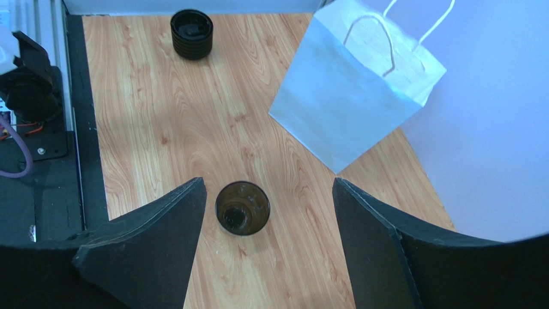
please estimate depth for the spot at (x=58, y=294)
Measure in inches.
2.1 in
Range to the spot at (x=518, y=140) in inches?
19.7 in
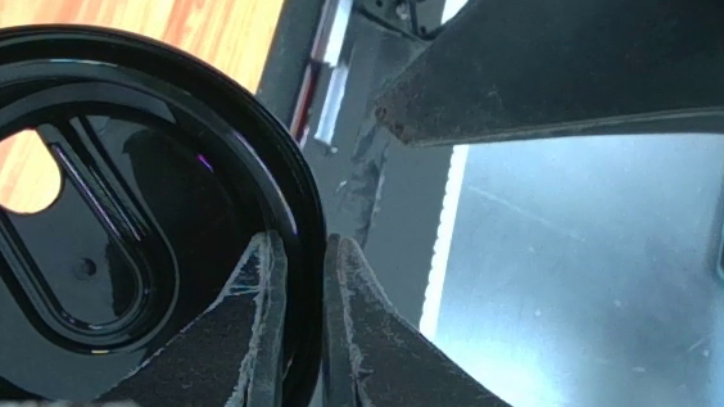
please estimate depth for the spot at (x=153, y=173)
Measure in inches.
5.7 in
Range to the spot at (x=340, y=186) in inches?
21.3 in
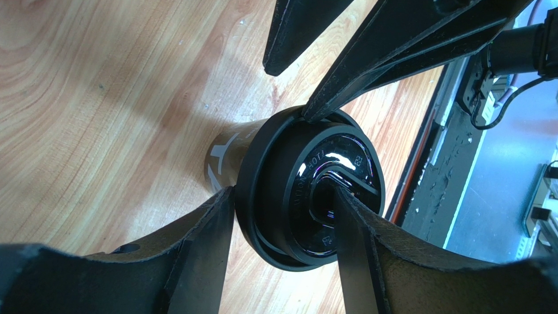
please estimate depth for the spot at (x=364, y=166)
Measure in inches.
5.8 in
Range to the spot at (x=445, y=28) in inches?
4.0 in
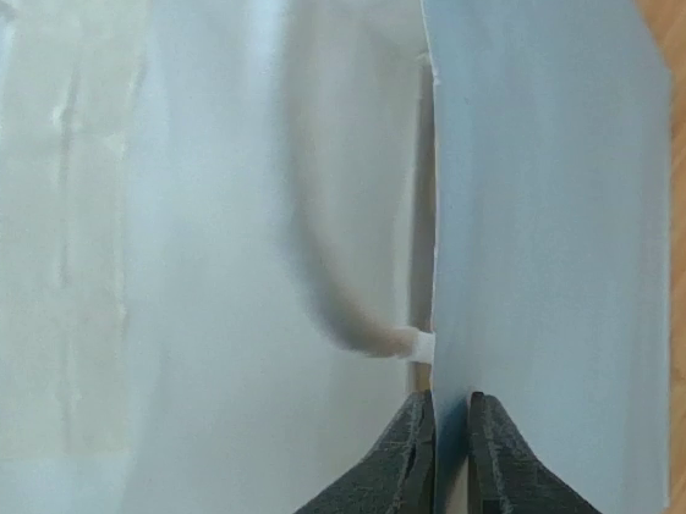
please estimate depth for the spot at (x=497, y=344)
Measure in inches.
6.4 in
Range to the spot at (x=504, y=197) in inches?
6.7 in
